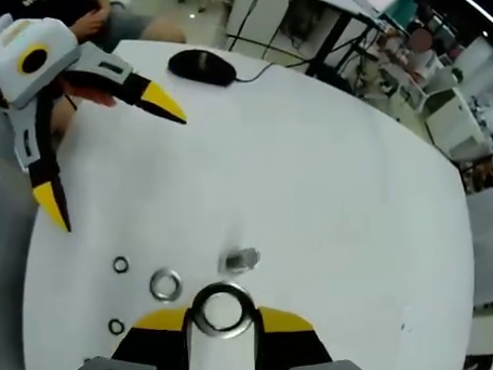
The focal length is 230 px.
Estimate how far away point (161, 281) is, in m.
0.232
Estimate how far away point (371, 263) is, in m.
0.287
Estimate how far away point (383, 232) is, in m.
0.309
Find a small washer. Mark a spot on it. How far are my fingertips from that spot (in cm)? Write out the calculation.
Where the fingertips would meet: at (220, 314), depth ≈ 12.5 cm
Small washer: at (163, 274), depth ≈ 23.4 cm
Forward = object depth - fingertip depth = 23.4 - 12.5 = 10.9 cm
Right of the fingertips ≈ -5.7 cm
Down from the fingertips ≈ 0.7 cm
Straight-line distance = √(forward² + right² + down²) = √(10.9² + (-5.7)² + 0.7²) = 12.3 cm
